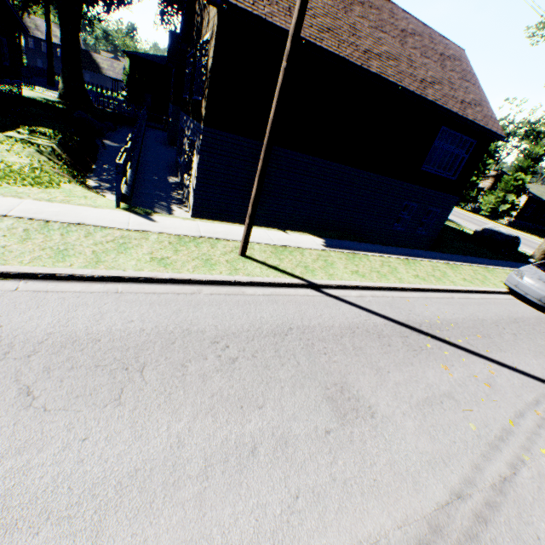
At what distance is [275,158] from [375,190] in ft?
18.9

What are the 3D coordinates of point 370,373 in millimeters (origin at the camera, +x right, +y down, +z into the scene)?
(1655, 1698, 4586)

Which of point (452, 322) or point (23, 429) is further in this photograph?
point (452, 322)

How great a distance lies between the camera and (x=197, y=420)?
3.12m

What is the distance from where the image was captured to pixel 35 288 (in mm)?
4258

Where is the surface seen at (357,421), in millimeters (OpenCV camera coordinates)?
(1148, 2014, 3693)

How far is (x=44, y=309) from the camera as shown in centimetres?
394

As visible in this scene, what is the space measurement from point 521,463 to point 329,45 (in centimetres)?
1252

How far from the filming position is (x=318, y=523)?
8.48 feet

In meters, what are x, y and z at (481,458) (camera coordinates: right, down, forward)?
(2.84, 2.52, 3.70)

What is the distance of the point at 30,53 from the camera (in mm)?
66625

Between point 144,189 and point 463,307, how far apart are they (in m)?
13.8

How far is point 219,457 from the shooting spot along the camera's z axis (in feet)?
9.34

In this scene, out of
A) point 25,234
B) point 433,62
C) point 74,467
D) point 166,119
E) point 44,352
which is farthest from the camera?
point 166,119

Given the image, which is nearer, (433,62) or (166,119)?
(433,62)

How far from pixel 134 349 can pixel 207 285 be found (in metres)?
2.08

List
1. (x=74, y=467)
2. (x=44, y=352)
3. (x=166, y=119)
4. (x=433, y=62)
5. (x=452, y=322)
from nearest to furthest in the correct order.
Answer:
(x=74, y=467), (x=44, y=352), (x=452, y=322), (x=433, y=62), (x=166, y=119)

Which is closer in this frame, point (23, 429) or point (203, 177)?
point (23, 429)

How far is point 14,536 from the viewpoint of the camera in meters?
2.02

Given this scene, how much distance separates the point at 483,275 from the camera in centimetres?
1159

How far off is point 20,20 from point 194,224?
26.5 meters

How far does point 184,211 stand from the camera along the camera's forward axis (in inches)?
466

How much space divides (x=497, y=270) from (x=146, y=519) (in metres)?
16.2
